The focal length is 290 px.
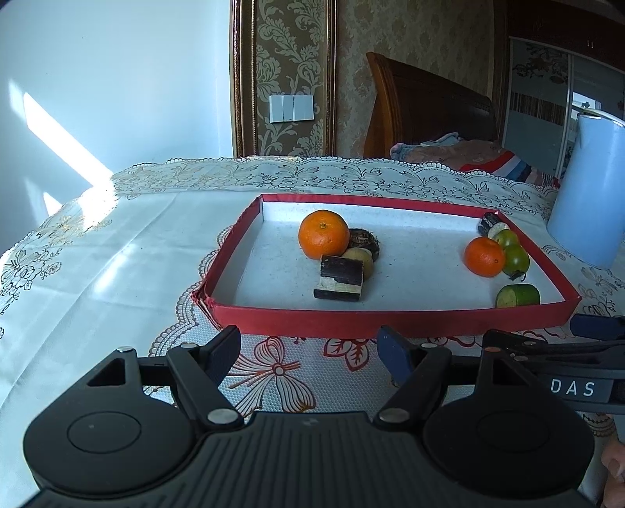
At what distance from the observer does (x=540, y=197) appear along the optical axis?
524 mm

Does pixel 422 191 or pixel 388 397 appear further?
pixel 422 191

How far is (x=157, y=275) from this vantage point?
10.20 inches

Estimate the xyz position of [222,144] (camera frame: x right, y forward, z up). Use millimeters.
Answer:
(-265, 814, 349)

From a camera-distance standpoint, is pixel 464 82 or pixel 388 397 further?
pixel 464 82

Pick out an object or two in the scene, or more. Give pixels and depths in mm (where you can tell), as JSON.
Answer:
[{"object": "shallow tray", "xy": [391, 321]}, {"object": "dark cylindrical eggplant chunk", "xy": [341, 278], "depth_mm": 217}, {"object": "lace-patterned tablecloth", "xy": [117, 266]}, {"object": "small tan ball", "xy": [361, 258]}, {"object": "dimpled round orange", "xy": [323, 233], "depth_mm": 236}]

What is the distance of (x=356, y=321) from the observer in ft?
0.601

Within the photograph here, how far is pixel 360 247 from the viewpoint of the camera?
0.868 feet

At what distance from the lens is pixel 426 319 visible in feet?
0.601

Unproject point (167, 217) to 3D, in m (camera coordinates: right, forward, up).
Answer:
(-0.196, 0.367, 0.059)

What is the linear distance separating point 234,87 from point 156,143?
0.906ft

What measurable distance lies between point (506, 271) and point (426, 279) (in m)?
0.099

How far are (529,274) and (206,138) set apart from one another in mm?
850

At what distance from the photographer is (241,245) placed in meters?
0.279

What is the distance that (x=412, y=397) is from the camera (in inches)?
2.63

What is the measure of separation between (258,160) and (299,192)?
21.7 cm

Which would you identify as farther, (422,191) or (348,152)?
(348,152)

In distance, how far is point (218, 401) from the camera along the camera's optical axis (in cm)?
6.6
